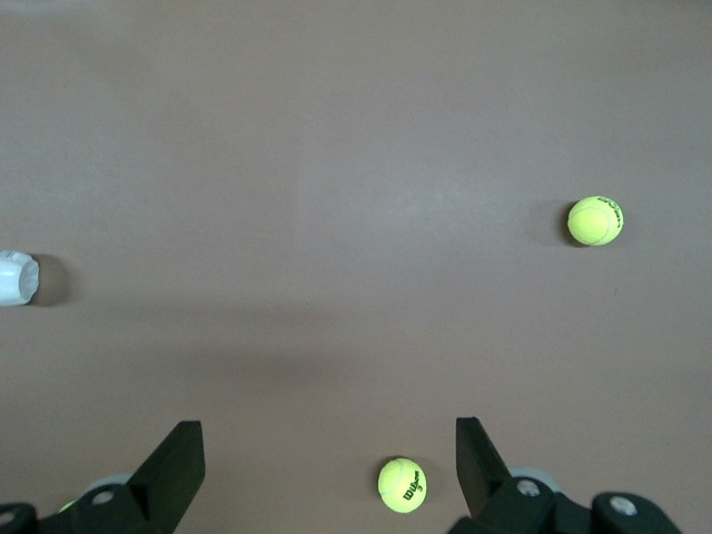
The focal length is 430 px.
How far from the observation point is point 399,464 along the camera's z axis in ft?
1.968

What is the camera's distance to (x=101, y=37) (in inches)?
23.50

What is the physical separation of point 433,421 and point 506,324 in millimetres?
178

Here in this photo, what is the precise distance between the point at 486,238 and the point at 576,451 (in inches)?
13.54

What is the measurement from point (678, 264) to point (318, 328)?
52.5cm

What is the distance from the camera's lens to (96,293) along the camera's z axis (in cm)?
62.2

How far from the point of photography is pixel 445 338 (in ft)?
2.044

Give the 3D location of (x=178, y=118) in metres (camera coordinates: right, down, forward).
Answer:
(-0.254, -0.212, 0.604)

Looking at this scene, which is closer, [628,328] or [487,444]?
[487,444]

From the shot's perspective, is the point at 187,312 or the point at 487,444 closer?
the point at 487,444

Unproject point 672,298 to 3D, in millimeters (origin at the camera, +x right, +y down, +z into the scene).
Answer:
(453, 43, 615)

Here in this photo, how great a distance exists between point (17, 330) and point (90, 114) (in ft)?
1.098

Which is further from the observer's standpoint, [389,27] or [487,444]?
[389,27]

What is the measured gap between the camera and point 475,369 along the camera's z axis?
0.626 metres

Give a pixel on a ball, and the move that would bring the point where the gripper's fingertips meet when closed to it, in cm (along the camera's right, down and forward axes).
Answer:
(402, 485), offset (7.0, 23.3, 41.5)

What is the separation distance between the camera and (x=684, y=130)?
0.600 metres

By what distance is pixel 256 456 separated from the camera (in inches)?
25.07

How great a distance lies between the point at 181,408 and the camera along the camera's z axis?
633mm
